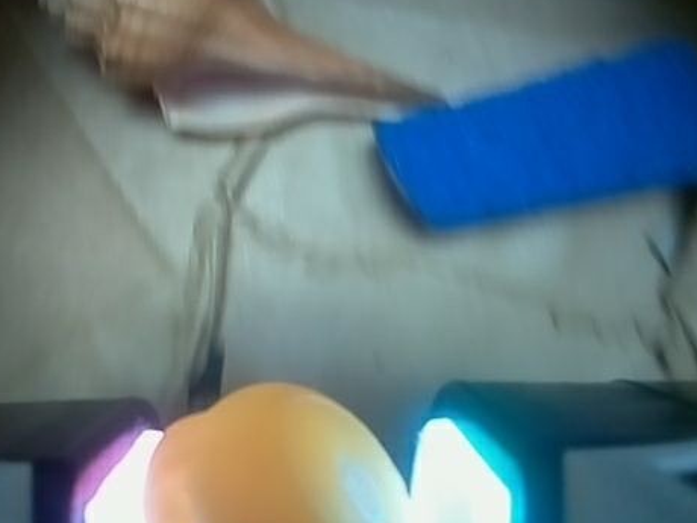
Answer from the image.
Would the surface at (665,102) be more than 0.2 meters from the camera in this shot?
nope
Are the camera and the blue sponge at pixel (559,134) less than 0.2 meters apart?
yep
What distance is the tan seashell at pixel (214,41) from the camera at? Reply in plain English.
As far as I can tell, the tan seashell at pixel (214,41) is 0.094 meters from the camera.
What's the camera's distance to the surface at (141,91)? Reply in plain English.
Along the camera's viewing axis, the surface at (141,91) is 0.111 meters out.
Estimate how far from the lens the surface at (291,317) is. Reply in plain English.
The camera sees the surface at (291,317) at a depth of 0.114 meters.
